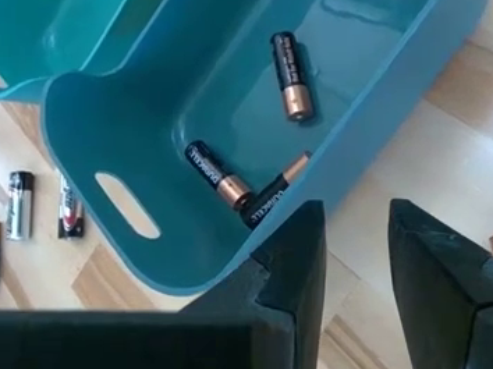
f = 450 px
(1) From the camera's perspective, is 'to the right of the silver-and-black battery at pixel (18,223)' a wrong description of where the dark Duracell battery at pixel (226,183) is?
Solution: no
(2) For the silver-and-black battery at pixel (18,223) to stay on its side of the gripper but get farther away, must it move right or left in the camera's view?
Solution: left
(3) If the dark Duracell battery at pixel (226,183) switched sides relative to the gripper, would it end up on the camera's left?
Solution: no
